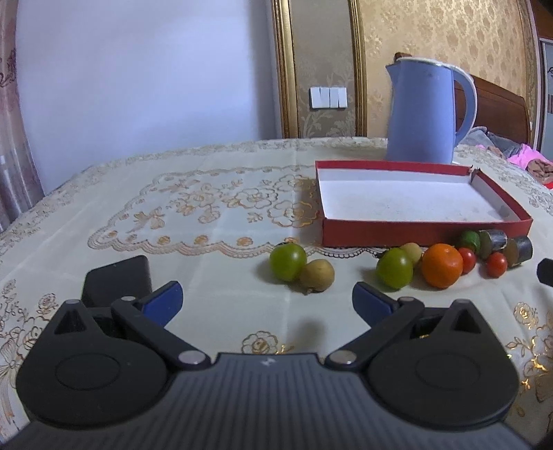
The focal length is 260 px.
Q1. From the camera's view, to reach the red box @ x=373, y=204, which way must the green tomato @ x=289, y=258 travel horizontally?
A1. right

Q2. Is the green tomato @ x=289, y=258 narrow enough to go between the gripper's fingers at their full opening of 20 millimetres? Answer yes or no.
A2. No.

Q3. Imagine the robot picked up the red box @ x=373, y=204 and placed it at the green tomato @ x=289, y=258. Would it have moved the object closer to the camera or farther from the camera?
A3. closer

